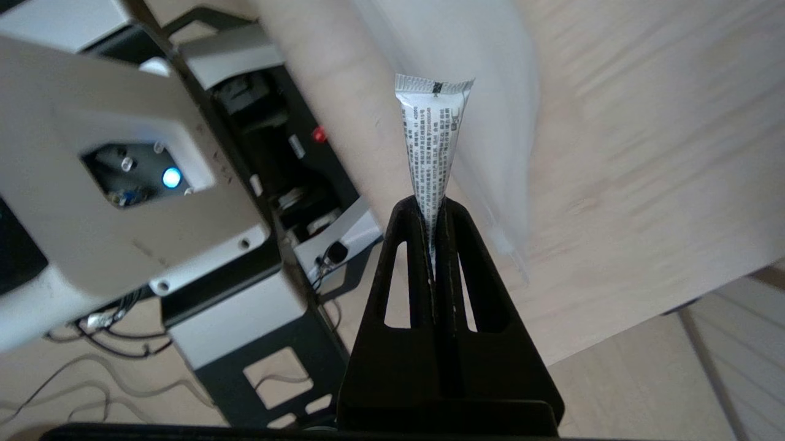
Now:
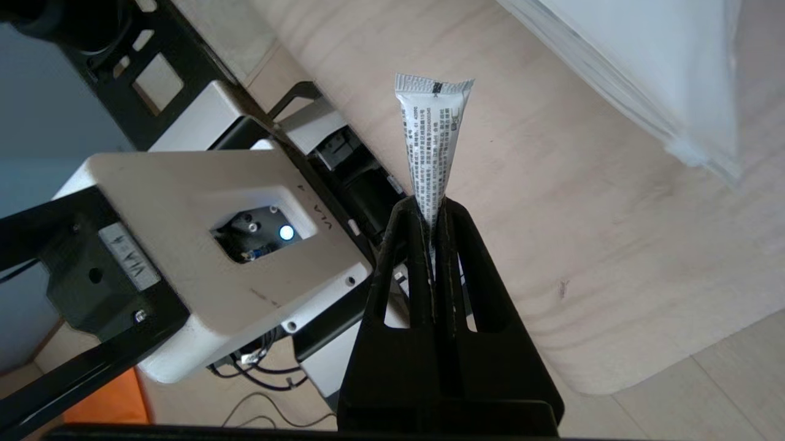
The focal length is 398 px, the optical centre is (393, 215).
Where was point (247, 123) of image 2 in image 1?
[138, 34]
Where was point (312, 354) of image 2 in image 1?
[185, 321]
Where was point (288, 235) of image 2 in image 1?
[173, 182]
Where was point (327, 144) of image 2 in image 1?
[225, 86]
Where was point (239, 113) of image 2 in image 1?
[126, 16]
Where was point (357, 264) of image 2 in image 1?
[254, 227]
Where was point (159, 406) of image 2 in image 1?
out of view
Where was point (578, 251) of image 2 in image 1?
[507, 247]
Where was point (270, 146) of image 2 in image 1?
[166, 71]
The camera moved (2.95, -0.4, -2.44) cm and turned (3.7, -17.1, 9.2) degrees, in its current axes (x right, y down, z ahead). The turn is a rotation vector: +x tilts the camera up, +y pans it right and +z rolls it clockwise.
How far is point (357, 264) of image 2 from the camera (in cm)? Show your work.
Match in image 1: (254, 227)
Lens distortion: small
Without the rotation = (254, 227) rotated by (-3.7, 17.1, -9.2) degrees = (383, 263)
Disparity in x = 383 - 357 = 26 px
Pixels from centre = 383 - 393 = -10 px
Depth = (focal length · move right - pixels from centre · move ahead) / disparity = (398 · 2.95 - (-10) · (-2.44)) / 26 = (1174.1 - 24.4) / 26 = 1149.7 / 26 = 44.2 cm
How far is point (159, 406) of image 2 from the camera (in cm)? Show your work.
Match in image 1: out of view, so can't triangulate
Estimated depth ≈ 149.2 cm
